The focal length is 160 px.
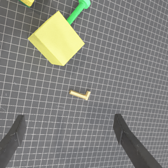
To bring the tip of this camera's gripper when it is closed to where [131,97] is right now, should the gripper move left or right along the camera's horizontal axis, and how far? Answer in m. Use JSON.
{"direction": "right", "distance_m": 0.117}

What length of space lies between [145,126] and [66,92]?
0.743ft

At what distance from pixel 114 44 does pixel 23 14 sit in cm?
17.4

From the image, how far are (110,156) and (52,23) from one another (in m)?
0.304

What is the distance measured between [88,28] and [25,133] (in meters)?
0.215

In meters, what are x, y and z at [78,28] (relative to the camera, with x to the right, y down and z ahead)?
(-0.010, -0.098, 0.285)

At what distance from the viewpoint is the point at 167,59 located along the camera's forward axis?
39.9cm

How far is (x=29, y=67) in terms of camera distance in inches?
10.15

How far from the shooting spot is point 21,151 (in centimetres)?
27.3

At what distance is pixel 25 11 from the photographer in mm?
243

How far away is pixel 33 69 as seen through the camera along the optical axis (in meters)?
0.261

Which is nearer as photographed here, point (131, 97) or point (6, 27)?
point (6, 27)

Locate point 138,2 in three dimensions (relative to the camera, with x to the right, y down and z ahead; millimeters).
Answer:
(109, -163, 334)

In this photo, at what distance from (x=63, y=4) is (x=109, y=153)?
31.4 cm

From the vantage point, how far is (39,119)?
0.915ft

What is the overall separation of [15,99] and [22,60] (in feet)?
0.211

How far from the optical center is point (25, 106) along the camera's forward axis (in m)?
0.264

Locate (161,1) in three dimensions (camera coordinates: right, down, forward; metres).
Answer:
(0.167, -0.178, 0.361)

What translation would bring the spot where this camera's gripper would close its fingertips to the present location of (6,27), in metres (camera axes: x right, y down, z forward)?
(-0.102, -0.118, 0.085)

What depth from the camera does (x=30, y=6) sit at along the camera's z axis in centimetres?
24.1

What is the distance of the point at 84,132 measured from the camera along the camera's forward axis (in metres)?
0.325
